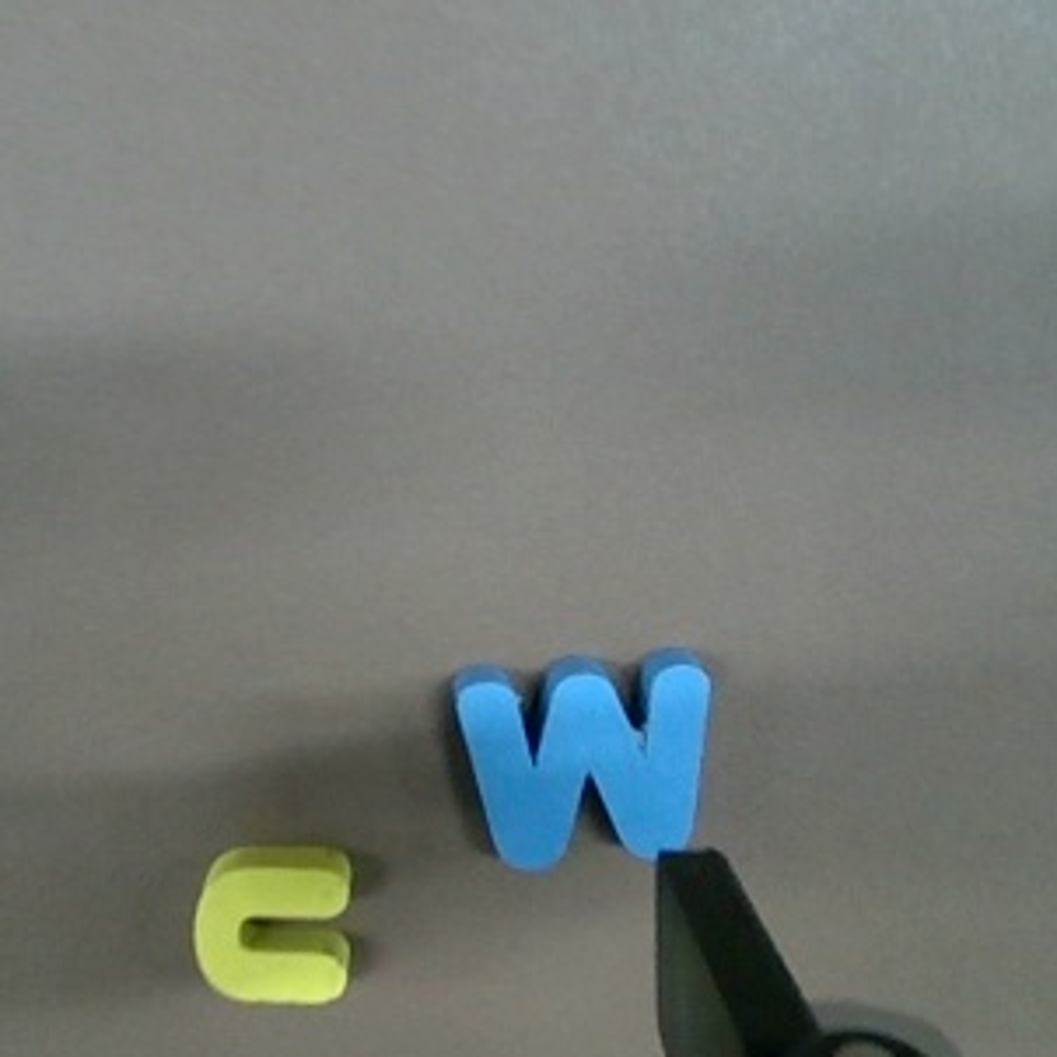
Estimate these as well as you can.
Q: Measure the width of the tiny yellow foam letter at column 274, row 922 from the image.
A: about 1.0 in
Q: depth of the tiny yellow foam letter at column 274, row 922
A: about 8.6 in
